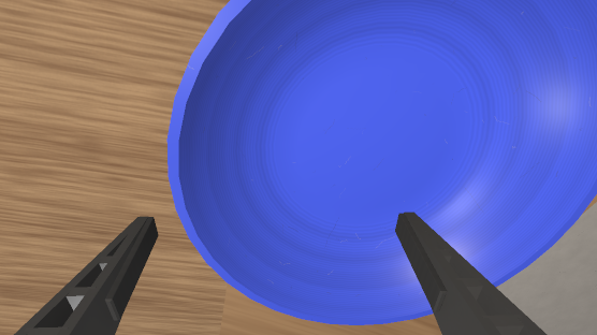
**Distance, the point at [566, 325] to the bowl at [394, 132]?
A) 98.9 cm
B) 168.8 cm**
B) 168.8 cm

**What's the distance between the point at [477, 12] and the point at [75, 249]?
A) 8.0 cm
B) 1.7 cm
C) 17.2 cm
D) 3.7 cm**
C) 17.2 cm

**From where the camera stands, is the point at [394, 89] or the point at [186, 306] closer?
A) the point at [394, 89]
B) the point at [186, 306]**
A) the point at [394, 89]

